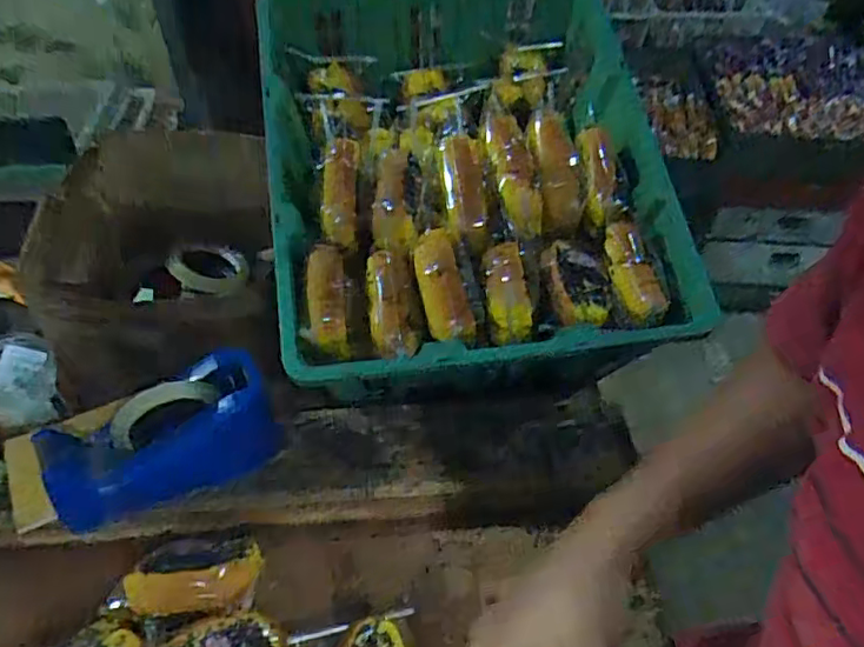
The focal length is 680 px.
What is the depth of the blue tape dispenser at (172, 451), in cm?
62.3
